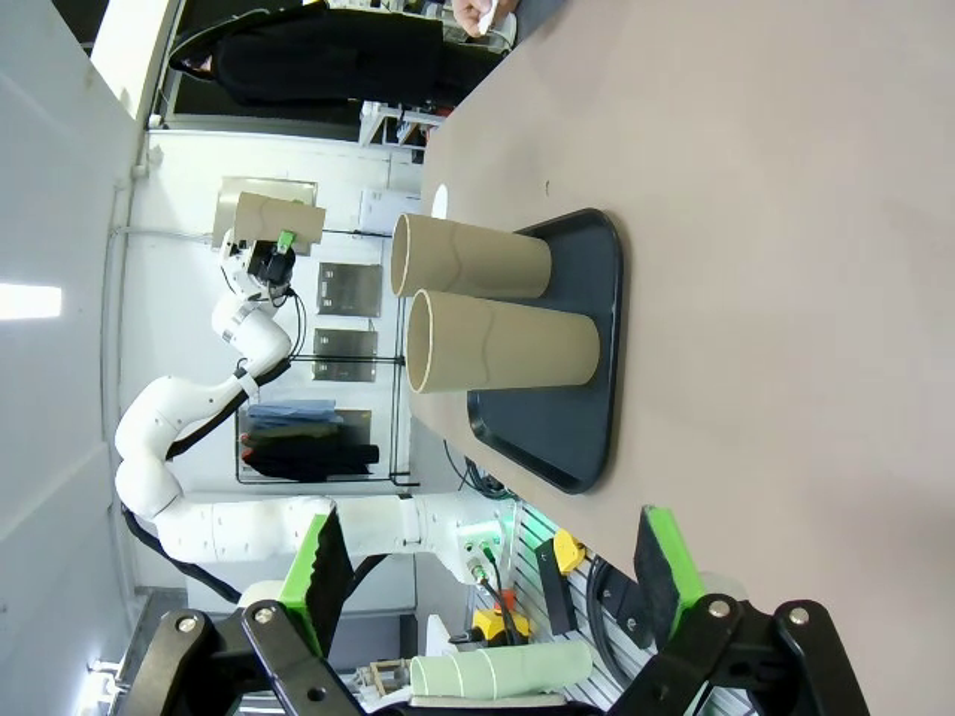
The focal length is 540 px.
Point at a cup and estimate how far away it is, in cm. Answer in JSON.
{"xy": [439, 254], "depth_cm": 50.3}
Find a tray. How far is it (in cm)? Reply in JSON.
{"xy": [555, 431], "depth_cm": 54.4}
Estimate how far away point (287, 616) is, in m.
0.095
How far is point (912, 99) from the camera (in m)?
0.190
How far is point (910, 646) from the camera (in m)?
0.184
